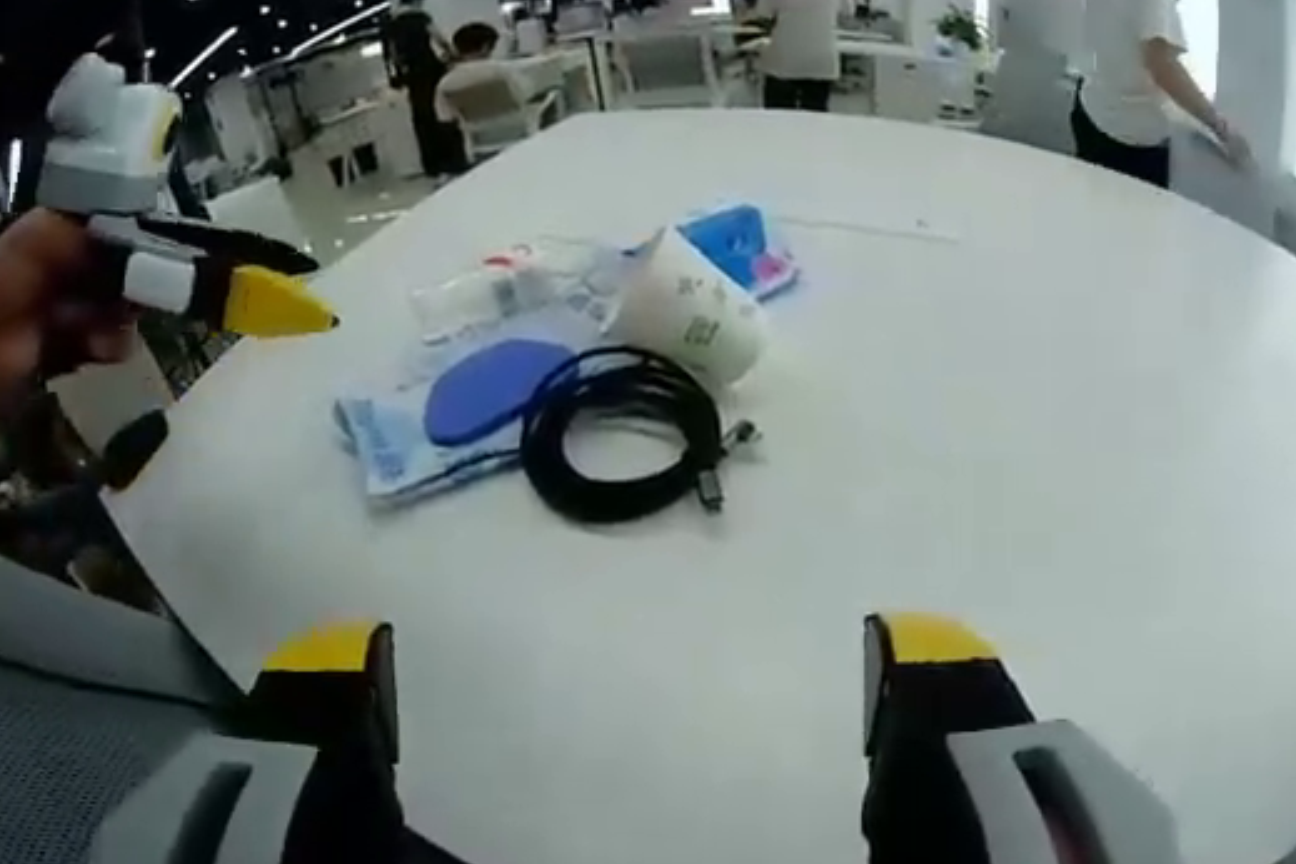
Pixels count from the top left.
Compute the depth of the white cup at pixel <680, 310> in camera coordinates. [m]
around 0.281 m
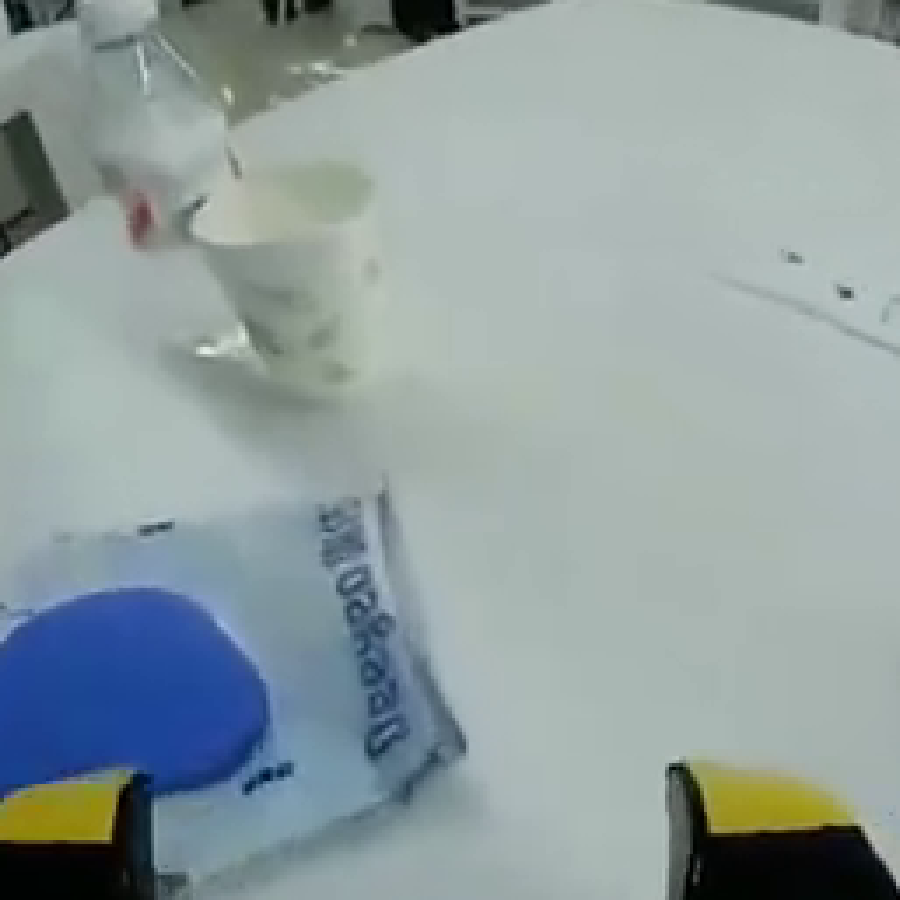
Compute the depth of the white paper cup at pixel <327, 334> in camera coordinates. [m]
around 0.272 m
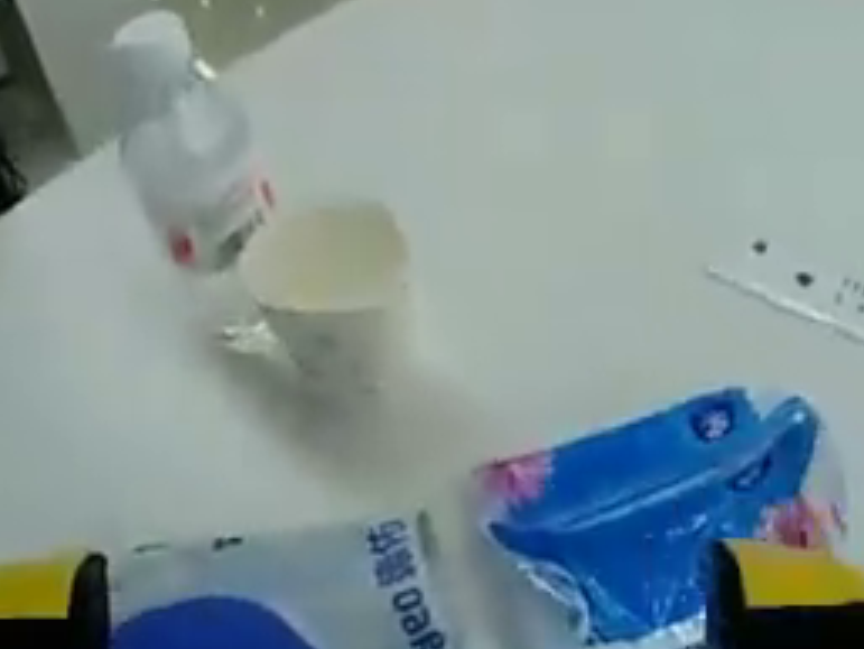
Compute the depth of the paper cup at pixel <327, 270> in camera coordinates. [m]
around 0.289 m
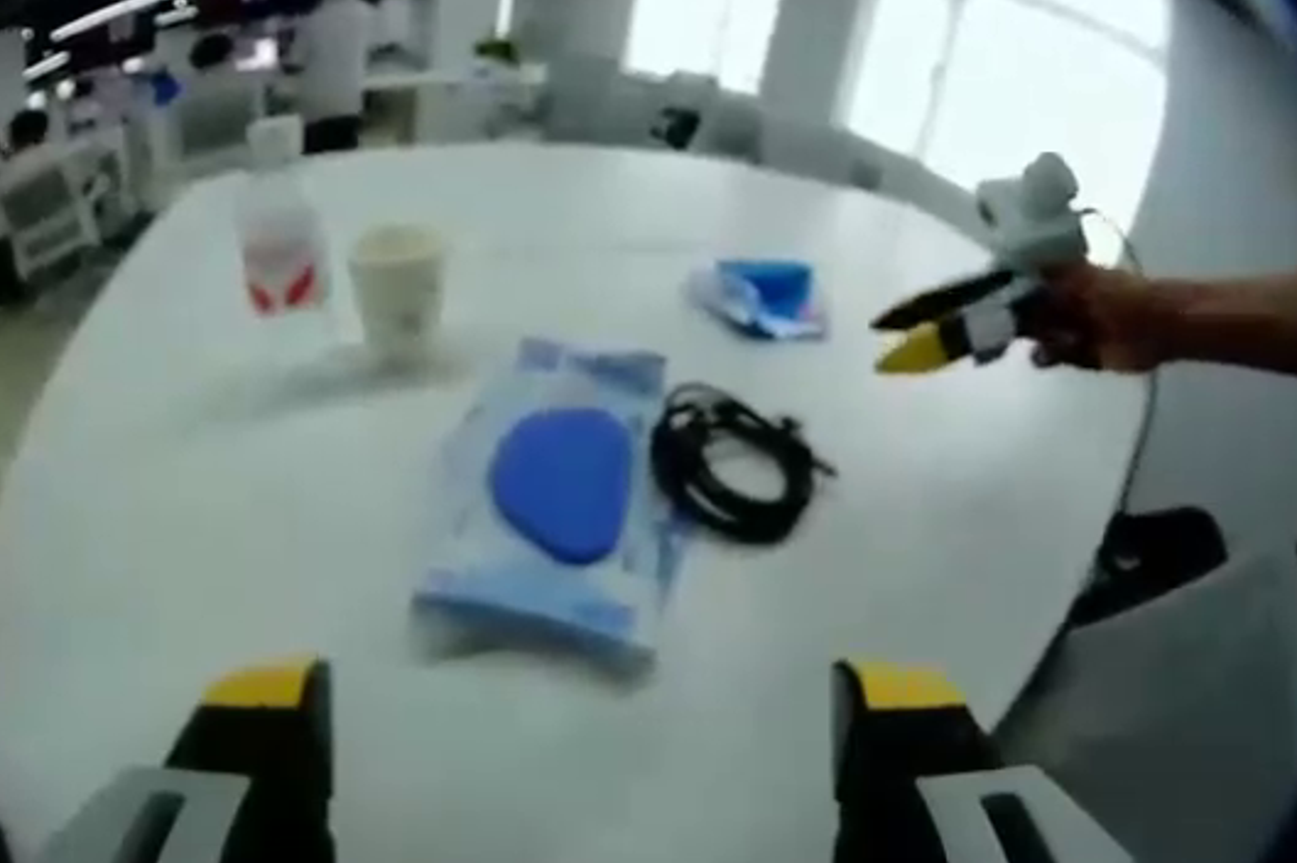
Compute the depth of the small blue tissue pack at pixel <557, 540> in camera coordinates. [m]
around 0.245 m
